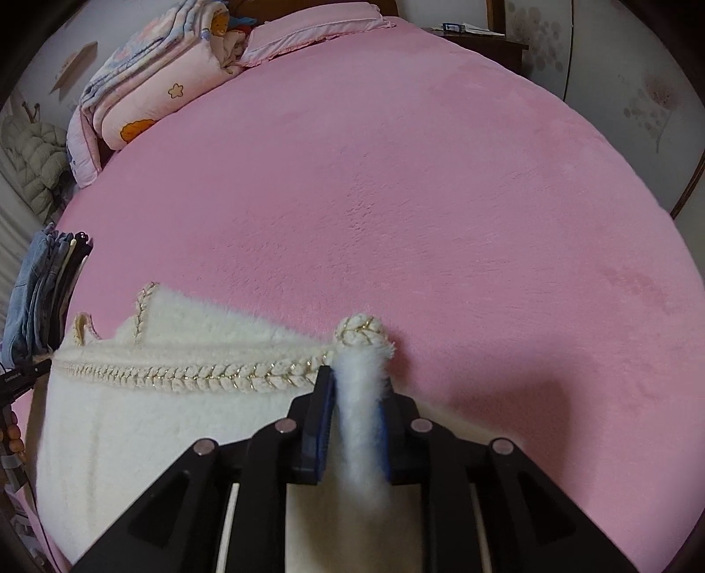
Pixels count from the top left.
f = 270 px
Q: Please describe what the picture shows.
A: A black gripper holds a fluffy white garment with braided trim over a bed with a pink cover, with folded bedding and a pillow at the far end.
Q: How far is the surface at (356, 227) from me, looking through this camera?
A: About 6.6 in.
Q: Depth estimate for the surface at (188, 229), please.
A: About 8.7 in.
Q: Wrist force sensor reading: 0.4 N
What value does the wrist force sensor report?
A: The wrist force sensor reports 0.4 N.
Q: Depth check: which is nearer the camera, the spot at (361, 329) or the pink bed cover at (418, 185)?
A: The spot at (361, 329).
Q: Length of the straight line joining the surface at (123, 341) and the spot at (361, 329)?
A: About 7.3 in.
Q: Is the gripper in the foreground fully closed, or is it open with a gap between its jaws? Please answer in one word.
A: Open
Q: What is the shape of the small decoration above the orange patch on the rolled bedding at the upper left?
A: A star
